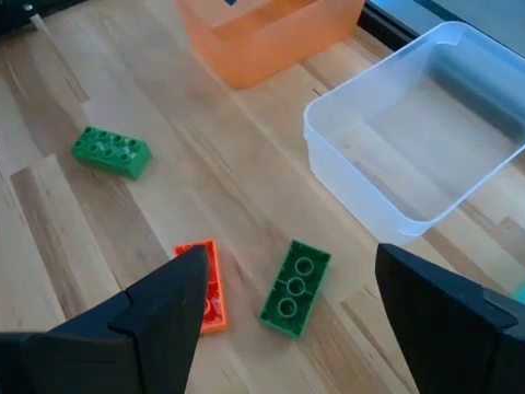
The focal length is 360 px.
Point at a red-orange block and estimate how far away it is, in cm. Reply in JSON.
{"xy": [213, 315], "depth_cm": 25.1}
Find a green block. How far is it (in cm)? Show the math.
Position in the image: (289, 306)
Edges: (278, 330), (314, 248)
Apparent size = √((314 - 278)² + (330 - 248)²) = 90 px
True size ≈ 6.3 cm
Depth = focal length × true size / apparent size = 360 × 6.3 / 90 = 25.2 cm
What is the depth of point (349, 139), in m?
0.338
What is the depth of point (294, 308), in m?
0.245
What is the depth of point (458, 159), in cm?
32.1
